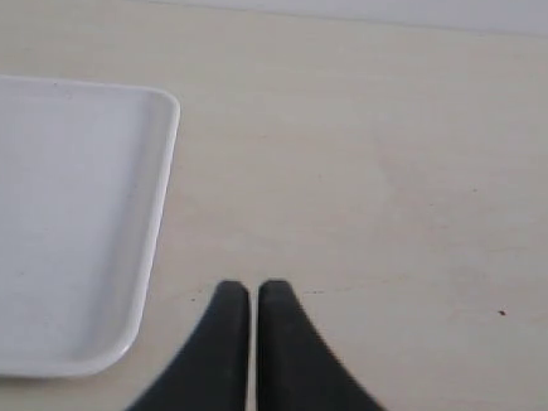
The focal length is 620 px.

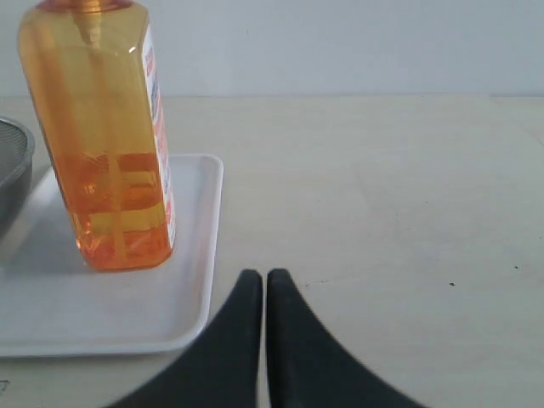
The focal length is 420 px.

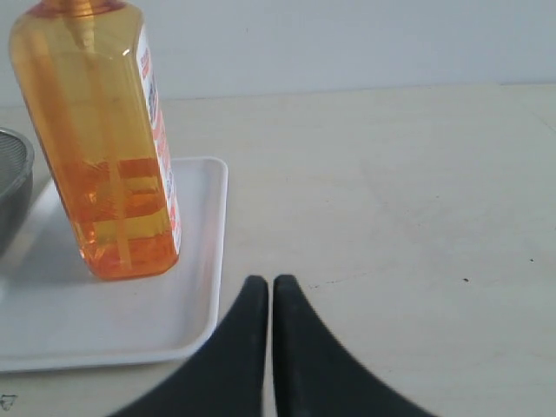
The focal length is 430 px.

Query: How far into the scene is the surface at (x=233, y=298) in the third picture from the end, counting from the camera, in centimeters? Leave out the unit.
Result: 11
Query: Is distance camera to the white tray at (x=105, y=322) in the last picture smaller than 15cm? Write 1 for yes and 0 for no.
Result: 0
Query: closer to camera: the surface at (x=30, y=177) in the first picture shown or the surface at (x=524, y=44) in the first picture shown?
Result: surface at (x=30, y=177) in the first picture shown
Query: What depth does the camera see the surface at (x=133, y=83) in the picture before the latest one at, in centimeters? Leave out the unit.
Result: 27
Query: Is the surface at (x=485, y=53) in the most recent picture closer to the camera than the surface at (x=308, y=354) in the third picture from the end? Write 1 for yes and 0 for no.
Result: 0
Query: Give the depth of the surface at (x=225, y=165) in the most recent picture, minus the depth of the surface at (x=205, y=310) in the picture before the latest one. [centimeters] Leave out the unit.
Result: 17
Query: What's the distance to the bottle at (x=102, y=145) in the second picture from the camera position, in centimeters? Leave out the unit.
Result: 29
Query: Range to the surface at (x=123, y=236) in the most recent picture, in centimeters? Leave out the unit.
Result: 33
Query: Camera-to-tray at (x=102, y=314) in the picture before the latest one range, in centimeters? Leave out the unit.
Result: 32
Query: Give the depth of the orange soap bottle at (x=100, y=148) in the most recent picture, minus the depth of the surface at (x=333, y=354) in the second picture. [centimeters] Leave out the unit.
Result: 21
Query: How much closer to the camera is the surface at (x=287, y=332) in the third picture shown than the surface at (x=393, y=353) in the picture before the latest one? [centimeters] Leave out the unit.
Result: 21
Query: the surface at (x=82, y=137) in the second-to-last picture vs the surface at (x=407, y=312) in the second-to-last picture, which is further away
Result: surface at (x=407, y=312) in the second-to-last picture
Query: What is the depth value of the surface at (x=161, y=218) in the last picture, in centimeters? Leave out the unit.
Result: 33
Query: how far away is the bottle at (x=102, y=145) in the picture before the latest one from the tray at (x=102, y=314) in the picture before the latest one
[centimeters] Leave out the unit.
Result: 13
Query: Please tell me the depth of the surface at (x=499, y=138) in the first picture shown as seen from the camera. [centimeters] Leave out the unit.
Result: 51
